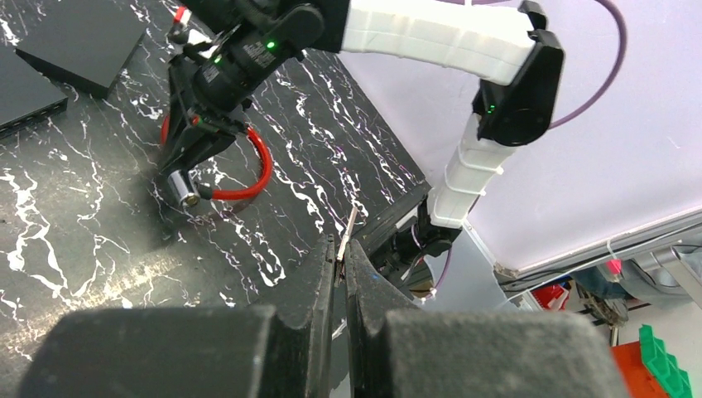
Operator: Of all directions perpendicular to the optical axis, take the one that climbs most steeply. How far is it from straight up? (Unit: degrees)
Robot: 41
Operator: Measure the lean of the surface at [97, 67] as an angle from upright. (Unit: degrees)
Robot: 88
